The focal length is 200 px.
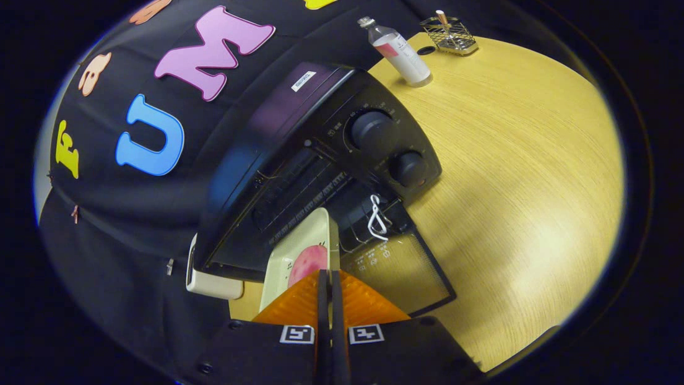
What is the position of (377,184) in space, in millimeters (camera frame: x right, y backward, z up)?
(34, -192, 8)

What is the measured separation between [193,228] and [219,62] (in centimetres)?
76.8

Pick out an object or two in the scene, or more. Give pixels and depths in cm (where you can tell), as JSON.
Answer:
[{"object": "wire rack", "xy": [303, 198]}, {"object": "black toaster oven", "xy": [310, 140], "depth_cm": 13.6}, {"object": "cream plate", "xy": [297, 248]}, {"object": "wooden table", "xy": [520, 195]}, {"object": "small wire holder", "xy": [450, 36]}]

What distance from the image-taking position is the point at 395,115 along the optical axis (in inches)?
5.71

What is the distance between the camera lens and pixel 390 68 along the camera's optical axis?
457 millimetres

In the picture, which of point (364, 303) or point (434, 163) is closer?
point (364, 303)

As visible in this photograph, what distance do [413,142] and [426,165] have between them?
0.029 meters

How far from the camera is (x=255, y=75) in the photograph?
19.76 inches

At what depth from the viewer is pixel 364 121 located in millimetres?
135

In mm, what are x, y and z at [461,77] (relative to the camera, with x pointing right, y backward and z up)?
(234, -274, 248)

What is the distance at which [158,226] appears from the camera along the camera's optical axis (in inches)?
24.08

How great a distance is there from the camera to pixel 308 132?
0.132 meters

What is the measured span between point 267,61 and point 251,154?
566 millimetres

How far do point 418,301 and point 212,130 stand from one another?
74.5cm

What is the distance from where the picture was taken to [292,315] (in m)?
0.082

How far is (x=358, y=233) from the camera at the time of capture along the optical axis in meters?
0.238

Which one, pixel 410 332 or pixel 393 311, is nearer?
pixel 410 332

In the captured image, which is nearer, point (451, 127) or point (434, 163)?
point (434, 163)
